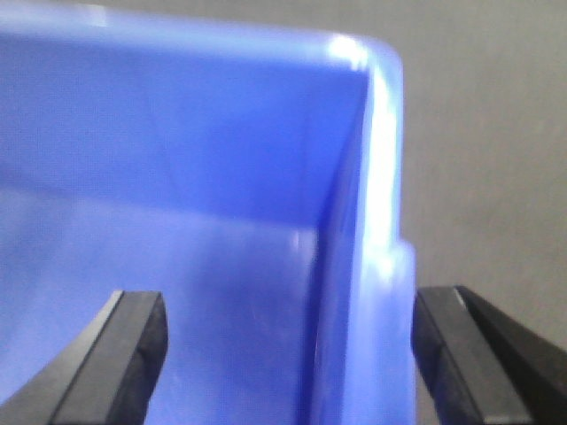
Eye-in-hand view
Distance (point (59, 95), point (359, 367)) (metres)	0.246
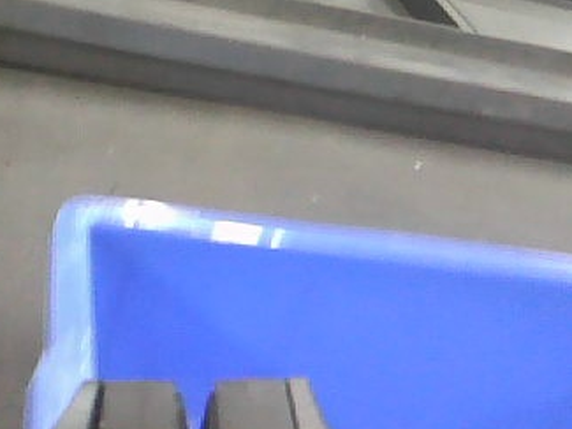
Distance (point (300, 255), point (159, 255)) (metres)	0.073
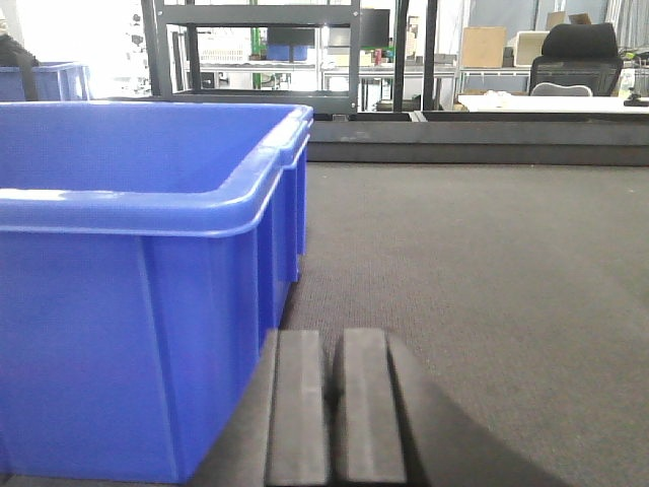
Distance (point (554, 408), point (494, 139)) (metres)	0.740
